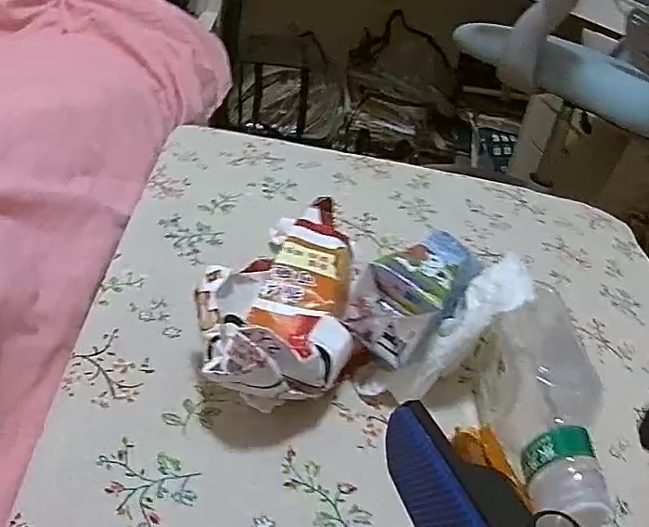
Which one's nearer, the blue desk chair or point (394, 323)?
point (394, 323)
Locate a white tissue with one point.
(488, 307)
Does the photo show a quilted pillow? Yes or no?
No
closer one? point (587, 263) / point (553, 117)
point (587, 263)
